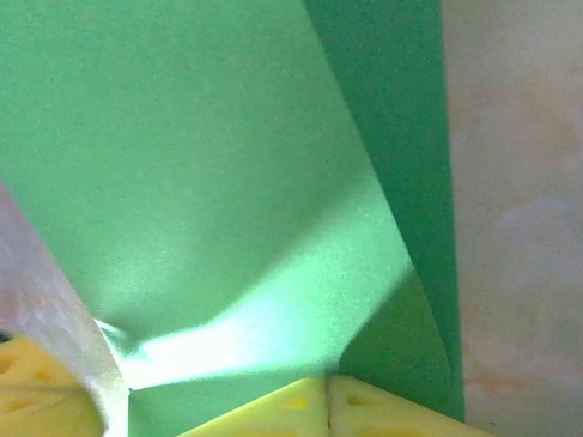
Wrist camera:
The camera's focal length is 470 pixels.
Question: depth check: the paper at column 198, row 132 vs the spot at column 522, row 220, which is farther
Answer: The paper at column 198, row 132

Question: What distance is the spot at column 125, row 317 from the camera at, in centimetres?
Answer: About 13.0 cm

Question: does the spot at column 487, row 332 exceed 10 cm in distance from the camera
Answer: No

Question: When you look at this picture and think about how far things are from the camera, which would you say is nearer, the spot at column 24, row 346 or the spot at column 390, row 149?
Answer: The spot at column 390, row 149

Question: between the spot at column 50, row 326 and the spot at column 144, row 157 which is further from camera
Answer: The spot at column 50, row 326

